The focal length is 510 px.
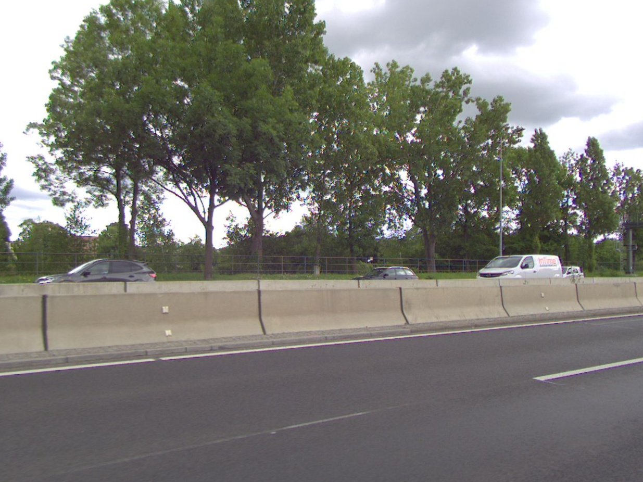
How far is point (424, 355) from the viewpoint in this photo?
7.64 m

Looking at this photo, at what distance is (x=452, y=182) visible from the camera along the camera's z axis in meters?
50.9

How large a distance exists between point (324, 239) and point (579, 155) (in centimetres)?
2924

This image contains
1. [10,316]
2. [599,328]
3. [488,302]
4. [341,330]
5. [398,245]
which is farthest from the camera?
[398,245]

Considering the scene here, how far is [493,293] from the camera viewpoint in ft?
43.1

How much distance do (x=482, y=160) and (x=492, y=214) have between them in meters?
14.0

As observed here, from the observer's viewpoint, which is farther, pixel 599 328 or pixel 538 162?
pixel 538 162

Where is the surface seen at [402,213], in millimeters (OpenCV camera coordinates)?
(7677, -2521, 50938)

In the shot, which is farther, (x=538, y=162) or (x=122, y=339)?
(x=538, y=162)

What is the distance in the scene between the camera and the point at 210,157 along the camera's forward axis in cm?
2338

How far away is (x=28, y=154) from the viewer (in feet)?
97.3

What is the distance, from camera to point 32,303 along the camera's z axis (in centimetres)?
663

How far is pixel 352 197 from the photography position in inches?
1731

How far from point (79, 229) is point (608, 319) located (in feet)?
99.4

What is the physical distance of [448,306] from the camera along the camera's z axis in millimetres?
11972

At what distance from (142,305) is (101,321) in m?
0.66

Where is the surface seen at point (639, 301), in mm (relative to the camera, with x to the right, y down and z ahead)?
(9823, 1817, 17249)

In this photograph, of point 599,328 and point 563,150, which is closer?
point 599,328

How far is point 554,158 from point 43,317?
195 ft

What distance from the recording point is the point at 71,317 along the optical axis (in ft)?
22.7

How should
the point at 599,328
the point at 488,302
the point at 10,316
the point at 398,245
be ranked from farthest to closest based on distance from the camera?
the point at 398,245
the point at 488,302
the point at 599,328
the point at 10,316

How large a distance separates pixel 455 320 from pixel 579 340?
7.89ft

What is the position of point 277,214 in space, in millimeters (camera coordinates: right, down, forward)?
(-3662, -2041, 41350)
